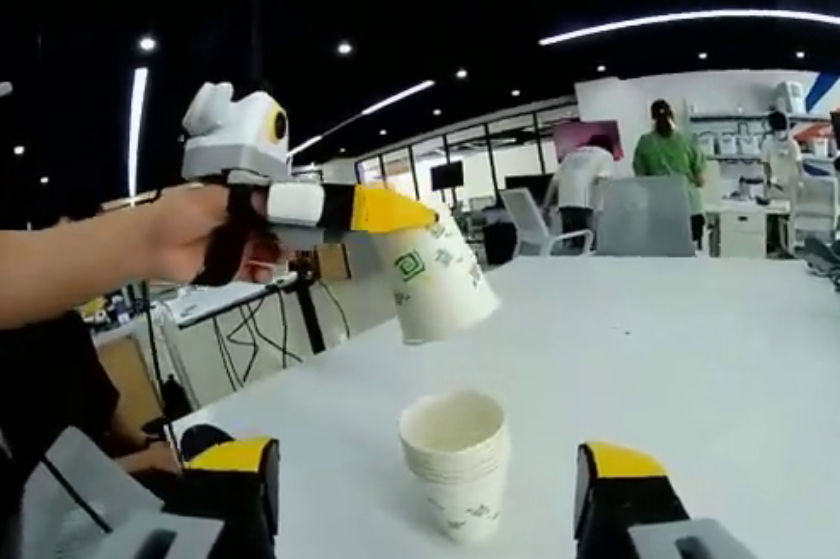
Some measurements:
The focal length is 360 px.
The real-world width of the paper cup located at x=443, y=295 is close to 6 cm.
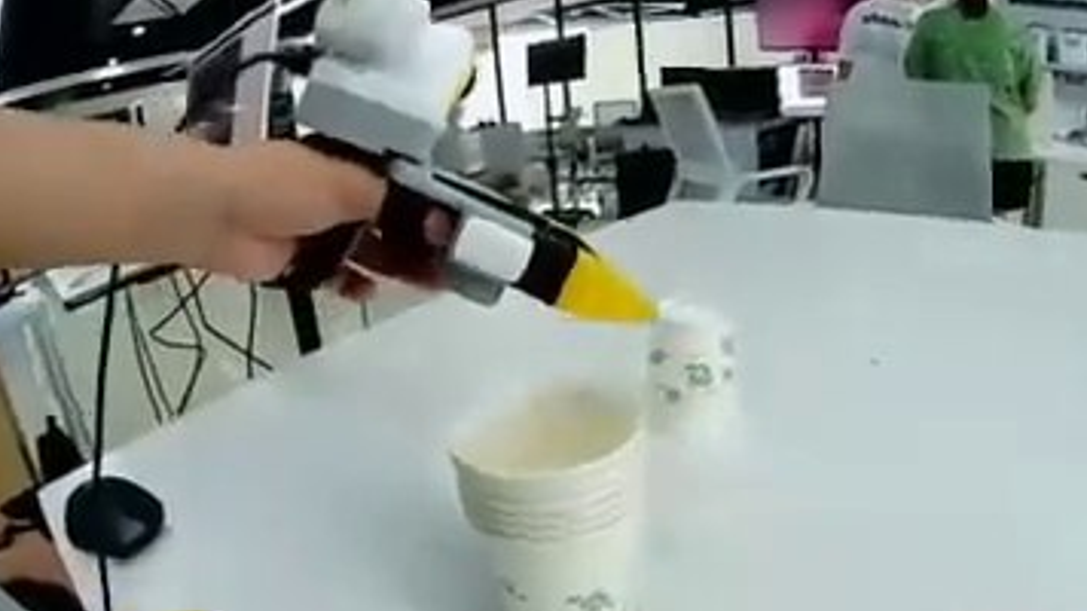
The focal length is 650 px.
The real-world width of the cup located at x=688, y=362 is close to 6 cm.
